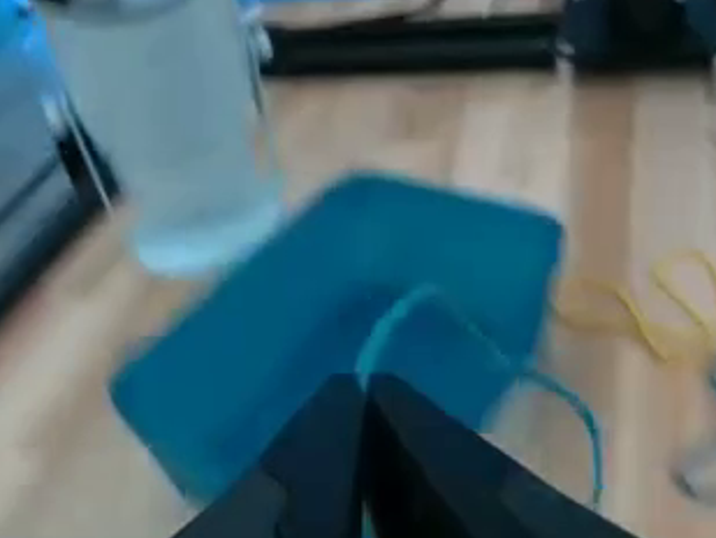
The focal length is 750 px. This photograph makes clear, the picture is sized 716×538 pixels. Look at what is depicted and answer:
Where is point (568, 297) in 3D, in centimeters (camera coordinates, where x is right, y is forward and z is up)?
(11.0, 40.3, -1.5)

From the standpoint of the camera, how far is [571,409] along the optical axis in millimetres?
345

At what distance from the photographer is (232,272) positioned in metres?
0.362

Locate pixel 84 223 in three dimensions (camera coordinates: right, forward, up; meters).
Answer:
(-0.199, 0.533, 0.033)

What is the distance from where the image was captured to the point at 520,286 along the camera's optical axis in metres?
0.338

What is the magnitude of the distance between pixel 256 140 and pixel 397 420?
0.398 m

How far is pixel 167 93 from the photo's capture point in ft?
1.276

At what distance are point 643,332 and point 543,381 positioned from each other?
0.192 ft

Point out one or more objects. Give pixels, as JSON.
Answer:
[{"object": "teal rubber band", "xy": [385, 323]}]

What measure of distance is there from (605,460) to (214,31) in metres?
0.273

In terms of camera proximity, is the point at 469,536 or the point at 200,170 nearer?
the point at 469,536

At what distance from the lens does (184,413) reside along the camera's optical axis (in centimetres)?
34.8

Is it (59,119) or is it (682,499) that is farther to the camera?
(59,119)

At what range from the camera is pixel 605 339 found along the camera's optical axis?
0.375m

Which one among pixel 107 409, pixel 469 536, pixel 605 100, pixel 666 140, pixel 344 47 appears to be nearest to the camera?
pixel 469 536

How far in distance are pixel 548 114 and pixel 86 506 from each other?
1.336ft

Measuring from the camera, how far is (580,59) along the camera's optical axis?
574 mm

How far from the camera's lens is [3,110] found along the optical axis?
9.800 feet
